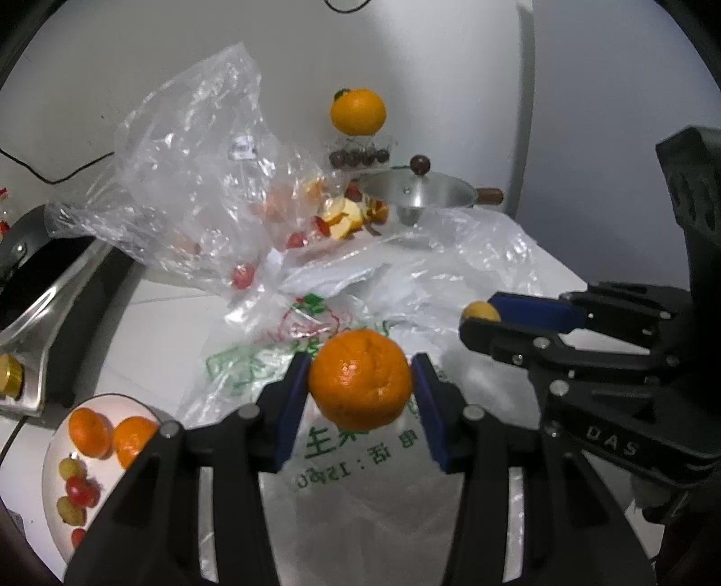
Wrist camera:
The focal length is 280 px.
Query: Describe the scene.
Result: A gripper with dark jaws holds an orange citrus fruit above a white surface covered by a crumpled, clear plastic bag with green and red print. A plate of fruit sits at the lower left beside a stove-like appliance, and a second gripper reaches in from the right. More fruit and a metal lid or pan are at the back.
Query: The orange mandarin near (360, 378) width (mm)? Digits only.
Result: 41
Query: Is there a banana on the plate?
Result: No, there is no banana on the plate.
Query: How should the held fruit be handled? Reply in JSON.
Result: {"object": "orange citrus fruit", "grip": "gentle, from both sides", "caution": "avoid squeezing hard enough to bruise the peel"}
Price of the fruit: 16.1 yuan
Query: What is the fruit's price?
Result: 16.1 yuan
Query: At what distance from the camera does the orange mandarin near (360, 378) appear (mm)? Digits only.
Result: 97
